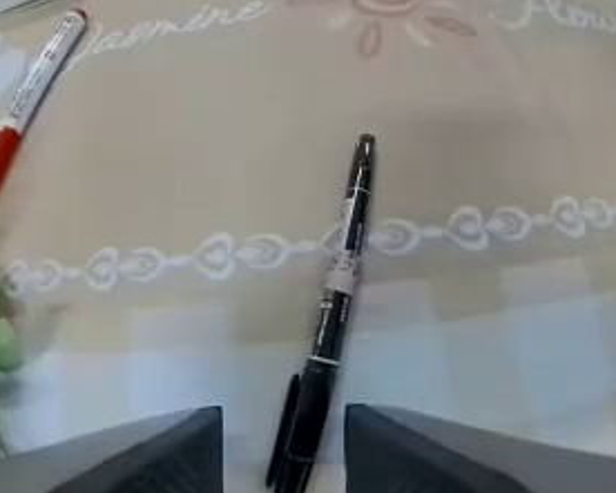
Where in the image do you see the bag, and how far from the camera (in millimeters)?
I can't find the bag in this picture.
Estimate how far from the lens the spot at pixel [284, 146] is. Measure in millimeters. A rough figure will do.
~151mm.
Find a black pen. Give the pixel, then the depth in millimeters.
[326, 315], 124mm
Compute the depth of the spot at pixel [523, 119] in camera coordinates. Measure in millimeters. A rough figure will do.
~155mm.
